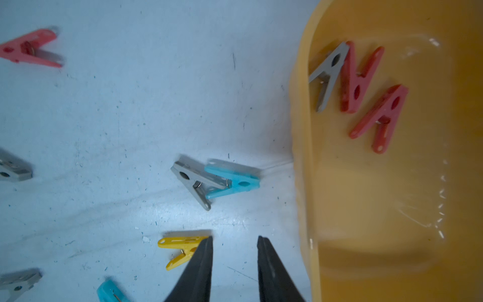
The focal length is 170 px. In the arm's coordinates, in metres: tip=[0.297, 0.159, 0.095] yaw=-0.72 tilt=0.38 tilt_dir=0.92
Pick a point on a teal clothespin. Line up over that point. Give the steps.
Teal clothespin: pixel (245, 183)
Where the gripper would land: (239, 195)
Offset right in the image ~ 0.007 m
Offset up in the image ~ 0.014 m
Image right, in the arm's axes = (cos(yaw), sin(yaw)) = (cos(-0.72), sin(-0.72)) = (0.752, -0.659)
Image up, in the arm's axes = (-sin(yaw), cos(yaw)) = (0.659, 0.752)
Move = offset right * image right + offset up * image up = 0.007 * (0.752, -0.659) + 0.014 * (0.659, 0.752) = (0.014, 0.006) m
Goal = tip + move = (0.297, 0.159) + (0.014, 0.006) = (0.311, 0.165) m
Distance to move = sqrt(0.014**2 + 0.006**2) = 0.015 m
Lined up to begin with (within 0.02 m)? 0.015 < 0.02, so yes
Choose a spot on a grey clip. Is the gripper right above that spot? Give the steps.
Grey clip: pixel (327, 71)
Where the gripper would land: (239, 195)
Offset right in the image ~ 0.077 m
Offset up in the image ~ 0.112 m
Image right, in the arm's axes = (cos(yaw), sin(yaw)) = (cos(-0.72), sin(-0.72)) = (0.752, -0.659)
Image up, in the arm's axes = (-sin(yaw), cos(yaw)) = (0.659, 0.752)
Move = offset right * image right + offset up * image up = 0.077 * (0.752, -0.659) + 0.112 * (0.659, 0.752) = (0.132, 0.033) m
Goal = tip + move = (0.297, 0.159) + (0.132, 0.033) = (0.429, 0.192) m
Distance to move = sqrt(0.132**2 + 0.033**2) = 0.136 m
Lined up (within 0.02 m)? 0.136 >= 0.02, so no
